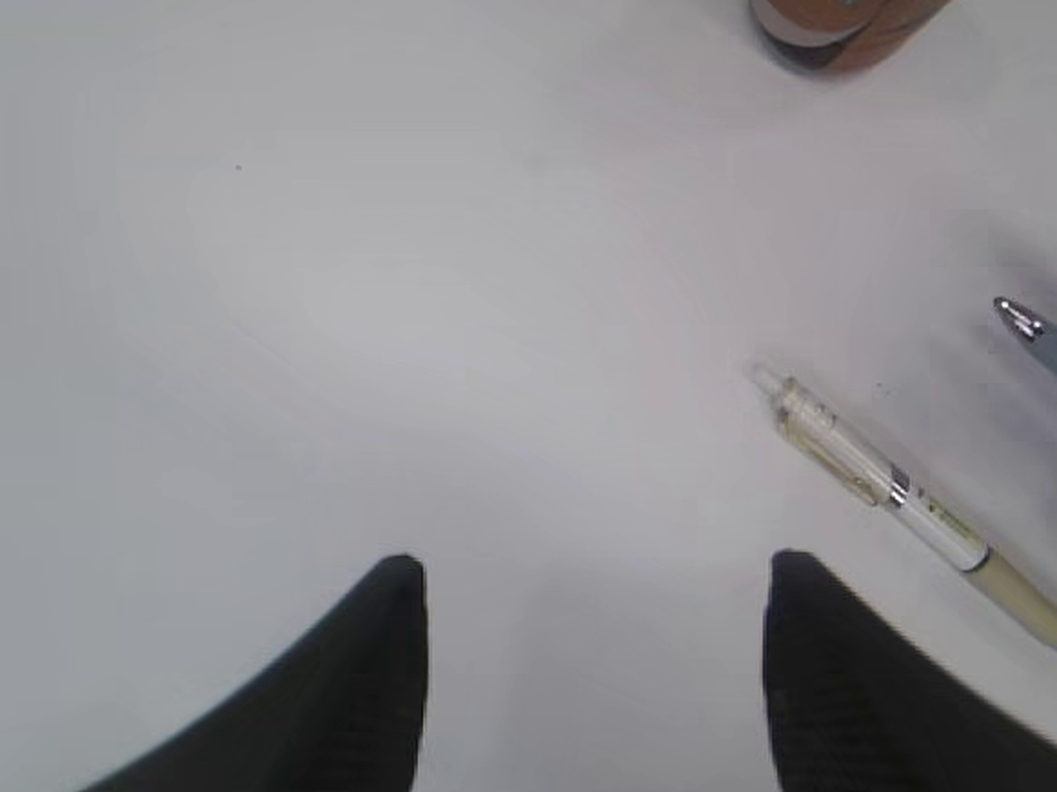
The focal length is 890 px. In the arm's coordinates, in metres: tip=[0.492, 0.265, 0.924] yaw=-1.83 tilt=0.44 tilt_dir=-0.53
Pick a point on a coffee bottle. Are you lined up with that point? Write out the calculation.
Coffee bottle: at (829, 22)
Going straight down, the gripper lands at: (527, 509)
Gap right in the picture ~ 0.084 m
Gap up in the picture ~ 0.144 m
Picture right, in the arm's axes = (cos(yaw), sin(yaw)) = (cos(-1.83), sin(-1.83)) = (-0.256, -0.967)
Picture up, in the arm's axes = (-sin(yaw), cos(yaw)) = (0.967, -0.256)
Move = gap right * picture right + gap up * picture up = 0.084 * (-0.256, -0.967) + 0.144 * (0.967, -0.256) = (0.118, -0.118) m
New position = tip + move = (0.492, 0.265) + (0.118, -0.118) = (0.610, 0.147) m
Distance to move = sqrt(0.118**2 + (-0.118)**2) = 0.167 m
Lined up (within 0.02 m)? 0.167 >= 0.02, so no
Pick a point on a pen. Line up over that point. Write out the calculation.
Pen: at (809, 425)
Going straight down, the gripper lands at: (527, 509)
Gap right in the picture ~ 0.088 m
Gap up in the picture ~ 0.027 m
Picture right, in the arm's axes = (cos(yaw), sin(yaw)) = (cos(-1.83), sin(-1.83)) = (-0.256, -0.967)
Picture up, in the arm's axes = (-sin(yaw), cos(yaw)) = (0.967, -0.256)
Move = gap right * picture right + gap up * picture up = 0.088 * (-0.256, -0.967) + 0.027 * (0.967, -0.256) = (0.004, -0.092) m
New position = tip + move = (0.492, 0.265) + (0.004, -0.092) = (0.496, 0.173) m
Distance to move = sqrt(0.004**2 + (-0.092)**2) = 0.092 m
Lined up before moving (within 0.02 m)? 0.092 >= 0.02, so no
